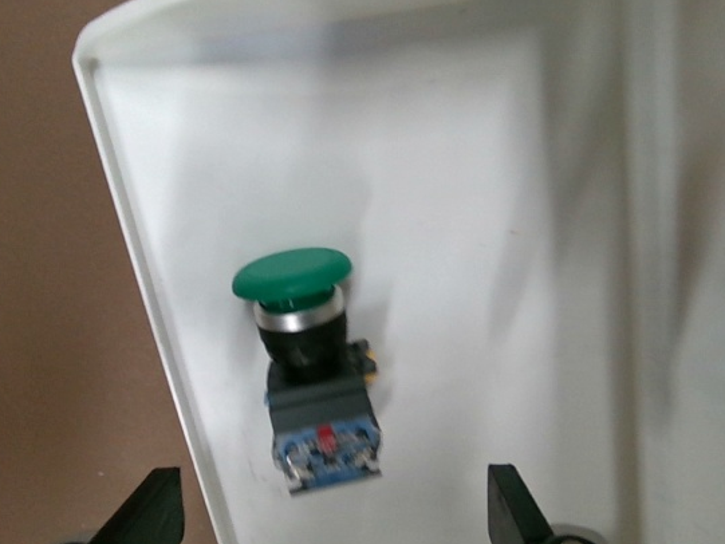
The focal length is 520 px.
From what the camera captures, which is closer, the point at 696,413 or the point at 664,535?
the point at 696,413

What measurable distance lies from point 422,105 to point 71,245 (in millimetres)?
183

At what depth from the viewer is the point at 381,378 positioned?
23.9cm

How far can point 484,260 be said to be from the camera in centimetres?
22.8

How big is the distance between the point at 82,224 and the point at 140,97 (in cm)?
8.8

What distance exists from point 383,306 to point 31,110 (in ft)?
0.607

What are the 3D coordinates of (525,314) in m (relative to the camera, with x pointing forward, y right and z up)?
(0.233, 0.074, -0.019)

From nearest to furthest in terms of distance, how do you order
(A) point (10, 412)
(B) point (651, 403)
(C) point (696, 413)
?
(C) point (696, 413) < (B) point (651, 403) < (A) point (10, 412)

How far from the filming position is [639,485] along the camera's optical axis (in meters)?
0.237

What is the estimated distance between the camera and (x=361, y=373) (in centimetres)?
20.2

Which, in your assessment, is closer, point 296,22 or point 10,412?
point 296,22

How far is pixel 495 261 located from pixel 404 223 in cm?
4.4

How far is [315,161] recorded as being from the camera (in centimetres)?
21.2

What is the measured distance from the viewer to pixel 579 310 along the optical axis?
8.91 inches

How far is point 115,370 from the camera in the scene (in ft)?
0.901

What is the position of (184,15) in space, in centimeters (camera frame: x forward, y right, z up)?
(15.8, -5.4, 7.7)

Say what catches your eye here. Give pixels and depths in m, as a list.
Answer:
- button [306, 351]: 0.191 m
- white drawer floor [500, 231]: 0.223 m

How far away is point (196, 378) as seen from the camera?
22.8cm
